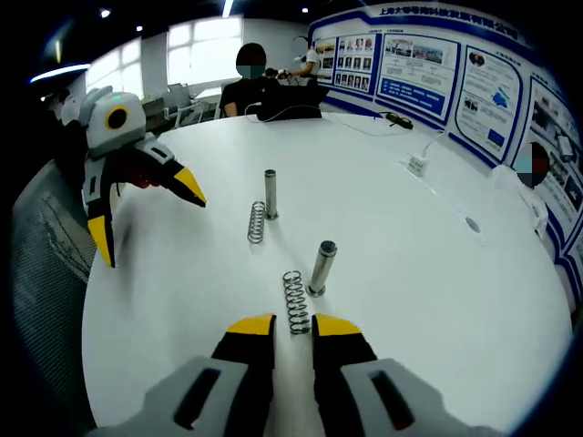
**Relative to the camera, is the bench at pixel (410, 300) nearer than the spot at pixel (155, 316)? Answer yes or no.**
no

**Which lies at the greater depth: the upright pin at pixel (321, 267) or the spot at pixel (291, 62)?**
the spot at pixel (291, 62)

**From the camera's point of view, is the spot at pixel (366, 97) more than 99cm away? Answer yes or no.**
yes

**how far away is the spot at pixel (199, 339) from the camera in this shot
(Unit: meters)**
0.12m

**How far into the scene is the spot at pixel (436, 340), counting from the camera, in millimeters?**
115mm

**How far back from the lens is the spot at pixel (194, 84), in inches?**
115in

